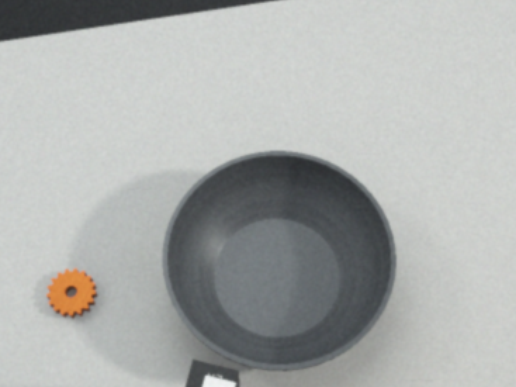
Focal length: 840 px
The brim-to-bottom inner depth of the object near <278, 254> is 4.5 cm.
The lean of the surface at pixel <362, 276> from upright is 45 degrees.
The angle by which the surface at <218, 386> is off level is 0 degrees.
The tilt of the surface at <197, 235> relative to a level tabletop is 48 degrees.
